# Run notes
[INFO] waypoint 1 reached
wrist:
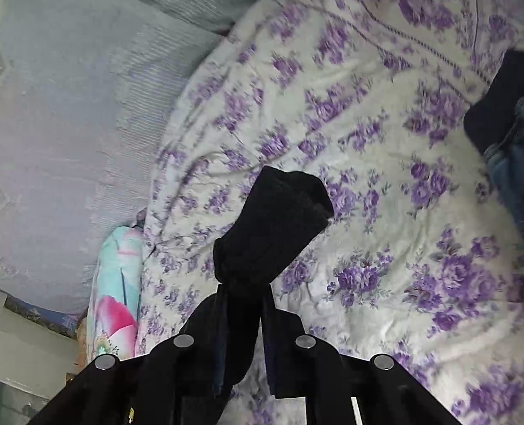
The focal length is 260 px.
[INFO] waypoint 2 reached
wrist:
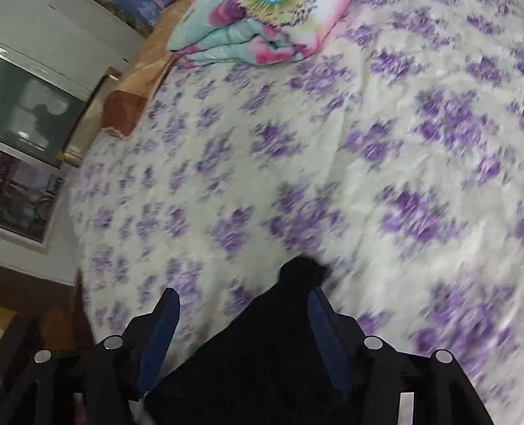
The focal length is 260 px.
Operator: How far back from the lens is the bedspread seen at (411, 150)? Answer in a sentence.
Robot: It's roughly 0.186 meters from the lens.
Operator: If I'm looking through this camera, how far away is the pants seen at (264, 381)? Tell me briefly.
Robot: Somewhere near 0.175 meters.
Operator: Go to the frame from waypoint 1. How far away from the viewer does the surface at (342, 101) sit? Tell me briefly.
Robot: Estimated at 0.275 meters.
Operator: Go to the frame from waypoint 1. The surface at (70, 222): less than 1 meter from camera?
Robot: Yes
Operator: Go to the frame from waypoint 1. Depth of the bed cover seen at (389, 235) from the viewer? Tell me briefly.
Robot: Maybe 0.203 meters.
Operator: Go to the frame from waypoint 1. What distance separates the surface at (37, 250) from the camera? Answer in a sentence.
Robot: That's 0.693 meters.
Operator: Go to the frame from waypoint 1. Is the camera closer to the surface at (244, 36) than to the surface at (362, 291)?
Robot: No
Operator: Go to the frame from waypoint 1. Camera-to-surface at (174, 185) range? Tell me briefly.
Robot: Close to 0.467 meters.
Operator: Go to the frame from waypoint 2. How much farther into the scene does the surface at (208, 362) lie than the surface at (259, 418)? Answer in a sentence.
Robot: Depth difference is 0.047 meters.
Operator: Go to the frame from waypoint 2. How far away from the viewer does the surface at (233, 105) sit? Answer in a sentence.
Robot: That's 0.345 meters.
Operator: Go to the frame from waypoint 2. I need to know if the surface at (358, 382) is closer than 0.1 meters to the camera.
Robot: Yes
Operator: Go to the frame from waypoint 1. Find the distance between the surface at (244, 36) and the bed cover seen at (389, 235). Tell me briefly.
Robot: About 0.347 meters.
